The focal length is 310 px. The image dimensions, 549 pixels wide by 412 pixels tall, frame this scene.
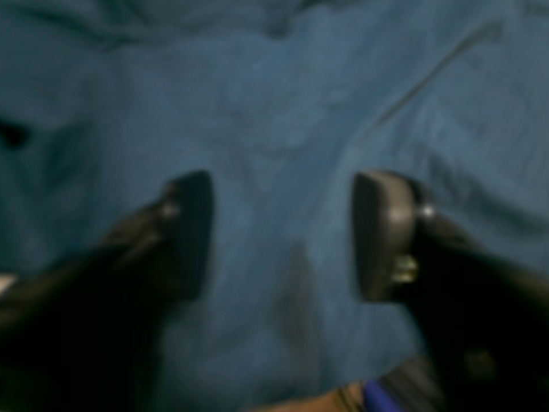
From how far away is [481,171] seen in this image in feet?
0.74

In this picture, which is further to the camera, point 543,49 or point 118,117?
point 543,49

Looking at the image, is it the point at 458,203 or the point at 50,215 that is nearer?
the point at 50,215

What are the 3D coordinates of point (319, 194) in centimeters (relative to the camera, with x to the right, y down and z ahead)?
(2.9, -0.7, 19.9)

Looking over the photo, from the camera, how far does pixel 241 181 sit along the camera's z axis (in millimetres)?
189

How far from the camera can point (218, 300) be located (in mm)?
194

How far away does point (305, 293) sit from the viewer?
20.7 centimetres

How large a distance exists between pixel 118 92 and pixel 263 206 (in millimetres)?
100

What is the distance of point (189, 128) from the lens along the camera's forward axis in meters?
0.18

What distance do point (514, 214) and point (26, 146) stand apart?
1.072 ft

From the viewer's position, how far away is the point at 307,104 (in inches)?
7.70

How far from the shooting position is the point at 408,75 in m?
0.21

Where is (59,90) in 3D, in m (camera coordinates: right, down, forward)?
(-0.107, -0.058, 0.159)

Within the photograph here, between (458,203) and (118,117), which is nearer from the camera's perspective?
(118,117)

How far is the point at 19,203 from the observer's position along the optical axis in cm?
16.0

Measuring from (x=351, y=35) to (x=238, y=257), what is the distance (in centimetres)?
15.8

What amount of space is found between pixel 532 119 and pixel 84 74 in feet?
1.03

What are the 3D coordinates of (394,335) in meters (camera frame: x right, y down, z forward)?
(0.090, 0.097, 0.226)

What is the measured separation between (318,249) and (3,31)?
20.1cm

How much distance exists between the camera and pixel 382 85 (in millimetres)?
205

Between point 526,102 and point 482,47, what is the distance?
59mm
